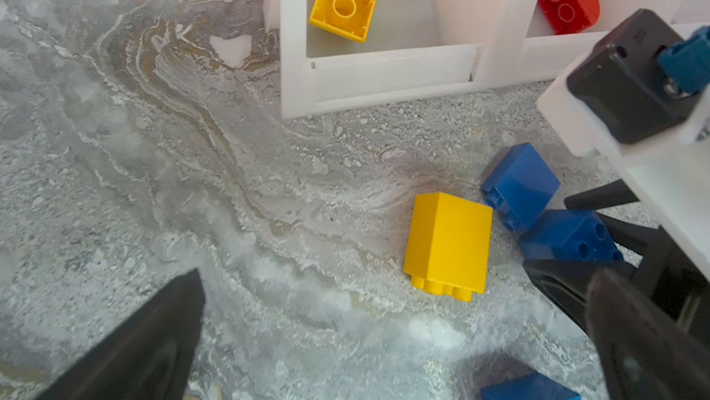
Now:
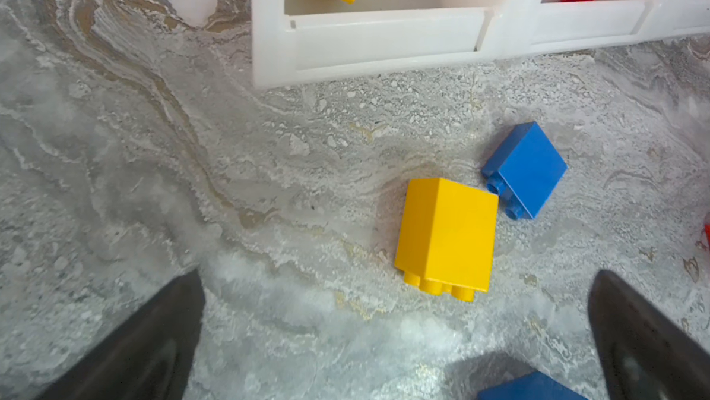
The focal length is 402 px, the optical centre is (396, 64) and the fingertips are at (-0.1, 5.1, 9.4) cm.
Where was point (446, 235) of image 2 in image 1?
[445, 241]
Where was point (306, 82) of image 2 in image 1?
[325, 111]
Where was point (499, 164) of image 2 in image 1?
[496, 181]
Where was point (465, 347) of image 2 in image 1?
[469, 347]
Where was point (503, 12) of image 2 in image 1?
[493, 47]
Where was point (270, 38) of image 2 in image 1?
[295, 78]
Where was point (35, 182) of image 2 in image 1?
[111, 197]
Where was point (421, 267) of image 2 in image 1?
[424, 270]
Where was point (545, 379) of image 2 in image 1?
[545, 380]
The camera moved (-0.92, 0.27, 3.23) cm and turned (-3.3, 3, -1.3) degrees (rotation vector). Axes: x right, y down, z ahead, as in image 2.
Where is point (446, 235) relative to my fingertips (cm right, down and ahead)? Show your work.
Match in image 1: (445, 241)
Lens distortion: small
Without the rotation = (445, 241) rotated by (3.3, -3, 1.3) degrees = (419, 214)
Shift in x = 419 - 446 = -27 px
Pixels from centre = 419 - 396 = 23 px
Depth = (focal length × move right - pixels from centre × move ahead) / shift = (402 × (-0.92) - 23 × 3.23) / (-27) = (-369.84 - 74.29) / (-27) = -444.13 / (-27) = 16.4 cm
Right of the camera ≈ 2.1 cm
Down from the camera ≈ 6.5 cm
From the fingertips = (right, down, depth) - fingertips = (2.1, 6.5, 16.4) - (-0.1, 5.1, 9.4) = (2.2, 1.4, 7.0) cm
Between the fingers? no
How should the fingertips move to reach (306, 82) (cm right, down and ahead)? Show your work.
Match in image 1: (325, 111)
Lens distortion: small
Without the rotation = (325, 111) rotated by (3.3, -3, 1.3) degrees = (303, 86)
Shift in y = 86 - 82 = 4 px, too small to triangulate
Depth by eye ≈ 16.3 cm
Right of the camera = (x - centre x) × depth / focal length = (306 - 396) × 16.3 / 402 = -3.6 cm
Down from the camera = (y - centre y) × depth / focal length = (82 - 64) × 16.3 / 402 = 0.7 cm
From the fingertips = (right, down, depth) - fingertips = (-3.6, 0.7, 16.3) - (-0.1, 5.1, 9.4) = (-3.5, -4.4, 6.9) cm
Between the fingers? no
